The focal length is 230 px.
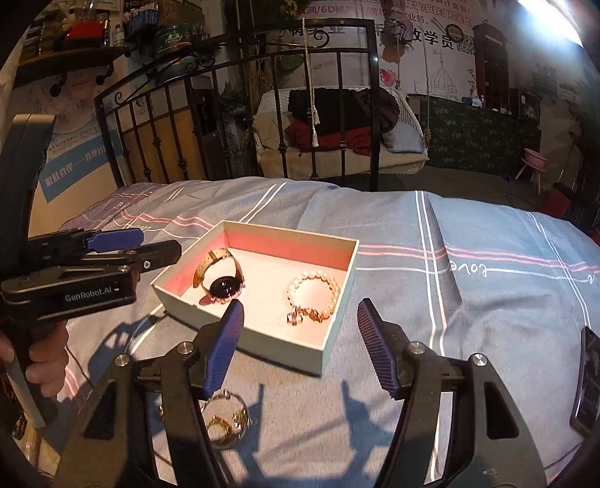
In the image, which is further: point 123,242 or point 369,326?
point 123,242

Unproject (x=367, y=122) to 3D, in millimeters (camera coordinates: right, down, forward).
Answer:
(439, -774, 1296)

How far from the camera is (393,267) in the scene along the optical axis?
283 mm

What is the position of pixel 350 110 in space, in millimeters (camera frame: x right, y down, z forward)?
(340, -872, 1325)

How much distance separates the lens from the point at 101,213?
1.852ft

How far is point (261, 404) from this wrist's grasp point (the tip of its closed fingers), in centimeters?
10.6

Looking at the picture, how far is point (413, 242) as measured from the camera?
321mm

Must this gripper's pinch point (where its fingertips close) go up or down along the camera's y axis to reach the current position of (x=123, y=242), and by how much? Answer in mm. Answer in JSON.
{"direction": "up", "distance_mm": 37}

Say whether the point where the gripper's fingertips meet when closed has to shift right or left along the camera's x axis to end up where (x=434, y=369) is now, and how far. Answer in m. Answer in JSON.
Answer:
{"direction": "right", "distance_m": 0.044}

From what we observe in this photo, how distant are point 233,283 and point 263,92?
6.307 feet

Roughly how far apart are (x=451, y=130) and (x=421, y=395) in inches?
98.70

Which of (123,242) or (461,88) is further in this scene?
(461,88)

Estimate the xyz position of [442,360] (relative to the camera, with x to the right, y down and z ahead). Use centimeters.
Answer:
(5.1, 4.2, 6.2)

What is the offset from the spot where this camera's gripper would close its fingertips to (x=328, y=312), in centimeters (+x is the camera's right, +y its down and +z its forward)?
(3.0, 3.7, 10.6)

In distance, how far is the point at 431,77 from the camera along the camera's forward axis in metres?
1.738

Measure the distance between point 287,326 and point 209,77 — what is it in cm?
161.1

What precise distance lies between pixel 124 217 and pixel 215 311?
45.6cm

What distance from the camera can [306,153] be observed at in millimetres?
1265

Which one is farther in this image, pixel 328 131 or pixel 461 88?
pixel 461 88

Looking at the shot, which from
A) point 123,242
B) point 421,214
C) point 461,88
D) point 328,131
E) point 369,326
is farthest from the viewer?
point 461,88

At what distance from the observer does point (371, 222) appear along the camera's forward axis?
36.9 cm

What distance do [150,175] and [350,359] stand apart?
1.138m

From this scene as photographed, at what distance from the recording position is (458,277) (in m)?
0.237

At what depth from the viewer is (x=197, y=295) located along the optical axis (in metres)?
0.270

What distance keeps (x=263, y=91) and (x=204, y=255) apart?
187.8 centimetres

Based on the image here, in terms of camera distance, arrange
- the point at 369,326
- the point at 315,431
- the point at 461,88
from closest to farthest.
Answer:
1. the point at 369,326
2. the point at 315,431
3. the point at 461,88

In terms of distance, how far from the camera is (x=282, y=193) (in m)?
0.459
